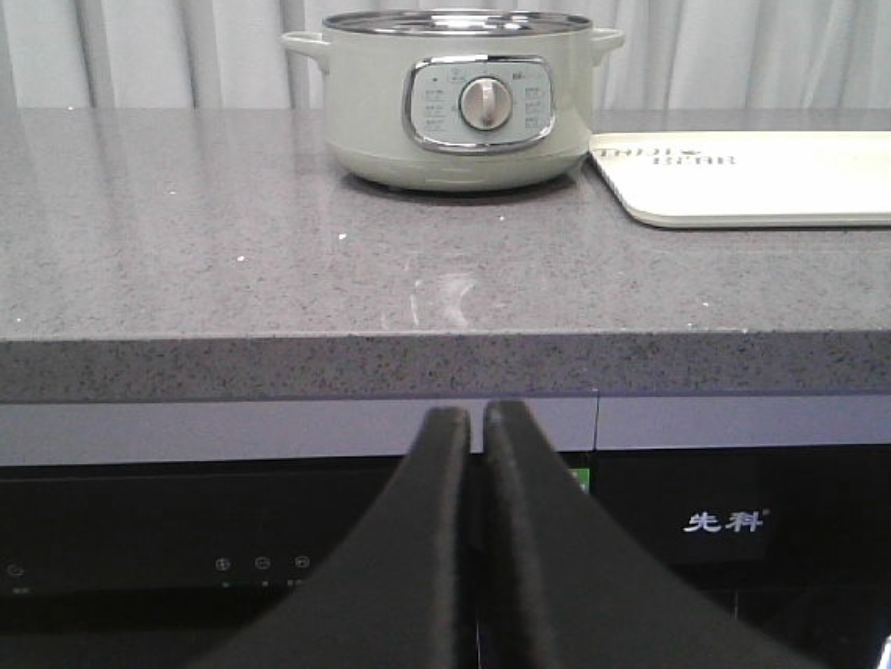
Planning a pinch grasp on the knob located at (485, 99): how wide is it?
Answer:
Approximately 4.0 cm.
